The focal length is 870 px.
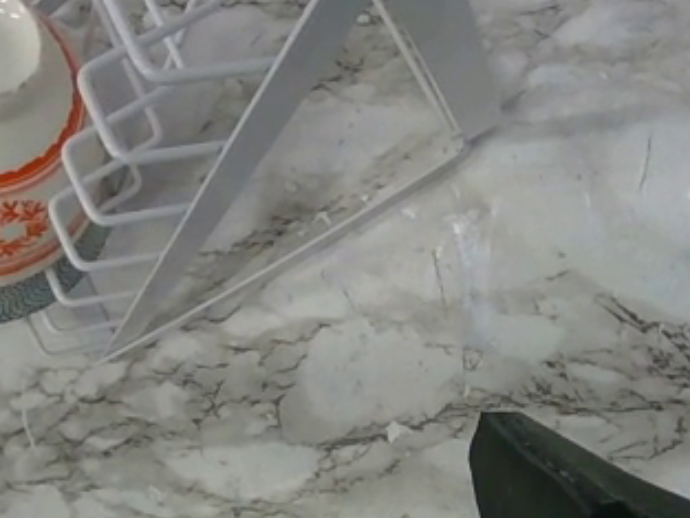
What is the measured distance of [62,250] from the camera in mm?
270

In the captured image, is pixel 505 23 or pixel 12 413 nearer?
pixel 505 23

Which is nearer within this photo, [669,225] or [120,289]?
[669,225]

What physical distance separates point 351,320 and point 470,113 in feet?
0.37

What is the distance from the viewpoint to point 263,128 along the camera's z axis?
8.01 inches

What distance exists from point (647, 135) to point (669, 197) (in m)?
0.02

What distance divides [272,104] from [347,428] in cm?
19.5

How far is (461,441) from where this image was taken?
0.34m

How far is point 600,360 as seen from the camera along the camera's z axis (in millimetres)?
321

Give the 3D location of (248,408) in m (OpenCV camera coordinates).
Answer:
(-0.042, 0.065, 0.373)

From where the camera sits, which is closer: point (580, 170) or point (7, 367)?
point (580, 170)

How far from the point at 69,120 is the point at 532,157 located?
169 mm

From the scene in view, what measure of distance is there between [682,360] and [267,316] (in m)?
0.16

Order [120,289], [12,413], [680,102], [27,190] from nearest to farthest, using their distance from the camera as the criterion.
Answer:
[27,190] → [680,102] → [120,289] → [12,413]

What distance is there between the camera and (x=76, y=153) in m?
0.24

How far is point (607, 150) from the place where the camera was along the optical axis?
0.32 m

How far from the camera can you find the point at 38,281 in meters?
0.28

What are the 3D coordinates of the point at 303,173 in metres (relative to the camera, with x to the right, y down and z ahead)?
(-0.018, -0.035, 0.362)

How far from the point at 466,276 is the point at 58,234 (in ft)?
0.51

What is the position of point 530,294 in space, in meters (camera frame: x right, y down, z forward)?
(0.068, 0.014, 0.329)

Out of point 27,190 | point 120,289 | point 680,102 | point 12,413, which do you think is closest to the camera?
point 27,190

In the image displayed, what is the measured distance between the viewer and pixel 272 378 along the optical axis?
0.37 meters

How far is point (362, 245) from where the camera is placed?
1.158ft
